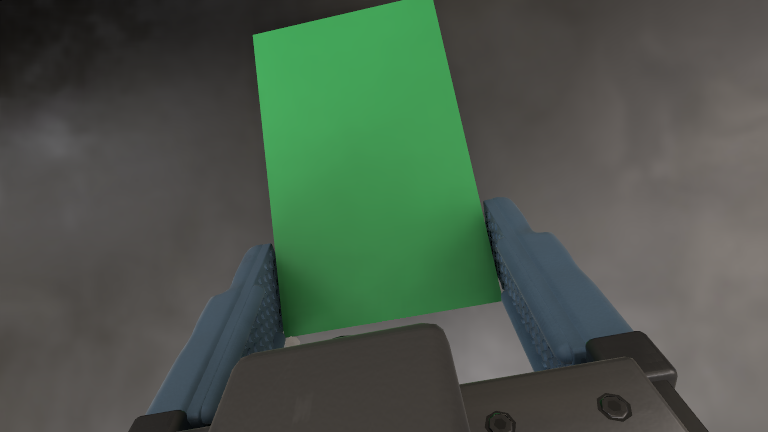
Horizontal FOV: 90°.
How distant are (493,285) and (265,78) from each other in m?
0.126

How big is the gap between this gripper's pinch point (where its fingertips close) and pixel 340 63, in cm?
8.0

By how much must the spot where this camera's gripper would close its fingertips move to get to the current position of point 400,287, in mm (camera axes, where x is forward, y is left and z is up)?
(-17, -7, -12)

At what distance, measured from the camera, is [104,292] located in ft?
0.741

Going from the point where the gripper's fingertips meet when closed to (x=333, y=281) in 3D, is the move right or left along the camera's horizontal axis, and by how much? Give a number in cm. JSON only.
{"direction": "left", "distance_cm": 1.8}

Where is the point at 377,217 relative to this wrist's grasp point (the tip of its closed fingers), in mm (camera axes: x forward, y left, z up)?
(-11, 2, 13)

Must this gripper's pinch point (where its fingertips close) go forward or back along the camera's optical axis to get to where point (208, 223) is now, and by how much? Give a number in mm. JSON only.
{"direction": "forward", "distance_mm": 64}

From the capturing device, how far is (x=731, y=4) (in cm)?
20.2

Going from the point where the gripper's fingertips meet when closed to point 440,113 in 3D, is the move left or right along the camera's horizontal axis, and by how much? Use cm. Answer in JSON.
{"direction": "right", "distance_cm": 2.3}

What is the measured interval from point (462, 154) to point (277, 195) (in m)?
0.074

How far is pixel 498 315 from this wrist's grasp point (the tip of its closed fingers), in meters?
0.090

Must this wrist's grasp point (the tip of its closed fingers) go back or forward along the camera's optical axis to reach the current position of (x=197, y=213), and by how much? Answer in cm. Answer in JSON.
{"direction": "forward", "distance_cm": 6.5}

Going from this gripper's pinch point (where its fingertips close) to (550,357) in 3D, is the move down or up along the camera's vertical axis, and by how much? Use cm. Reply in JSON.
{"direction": "down", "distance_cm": 2.2}

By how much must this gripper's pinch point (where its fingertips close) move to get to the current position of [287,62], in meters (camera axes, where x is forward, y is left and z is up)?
(0.008, 0.041, 0.080)

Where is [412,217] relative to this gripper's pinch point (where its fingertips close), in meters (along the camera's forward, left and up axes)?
(-0.012, -0.011, 0.013)

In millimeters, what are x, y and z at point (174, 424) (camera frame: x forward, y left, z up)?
(85, 46, -46)

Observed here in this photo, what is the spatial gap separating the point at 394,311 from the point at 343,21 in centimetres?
12.4

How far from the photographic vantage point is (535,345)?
0.360 ft

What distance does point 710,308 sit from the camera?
200 millimetres

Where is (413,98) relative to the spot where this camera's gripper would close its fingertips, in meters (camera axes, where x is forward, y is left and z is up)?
(-0.002, -0.013, 0.061)
